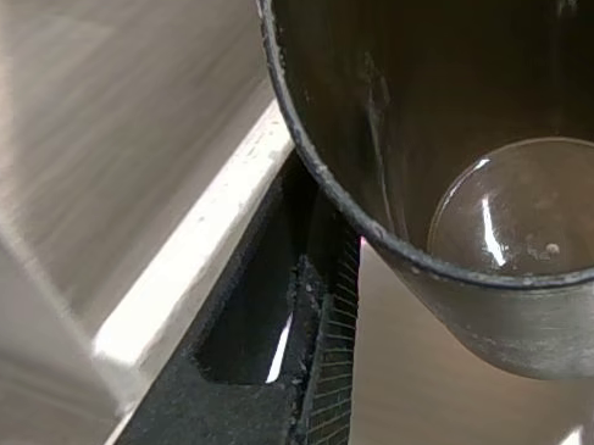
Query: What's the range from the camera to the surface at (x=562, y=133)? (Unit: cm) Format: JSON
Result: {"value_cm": 16.3}
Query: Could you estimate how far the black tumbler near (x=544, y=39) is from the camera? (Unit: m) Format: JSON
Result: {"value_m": 0.140}
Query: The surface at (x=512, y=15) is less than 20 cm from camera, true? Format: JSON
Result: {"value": true}
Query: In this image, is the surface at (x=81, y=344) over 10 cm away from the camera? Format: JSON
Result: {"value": true}
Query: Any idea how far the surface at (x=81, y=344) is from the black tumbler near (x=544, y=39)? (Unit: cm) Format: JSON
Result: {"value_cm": 19.1}
